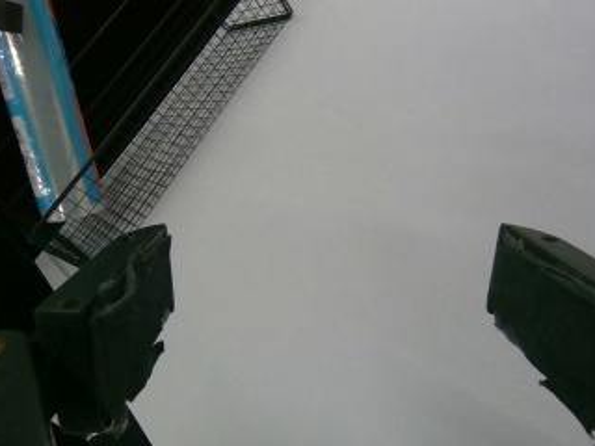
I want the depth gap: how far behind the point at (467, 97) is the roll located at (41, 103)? 11.1 cm
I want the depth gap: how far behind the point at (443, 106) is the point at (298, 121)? 8.1 cm
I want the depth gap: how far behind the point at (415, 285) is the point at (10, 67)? 14.3 cm
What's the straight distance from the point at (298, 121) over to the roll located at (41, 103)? 24.2 cm
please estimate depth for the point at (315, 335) 23.3 cm
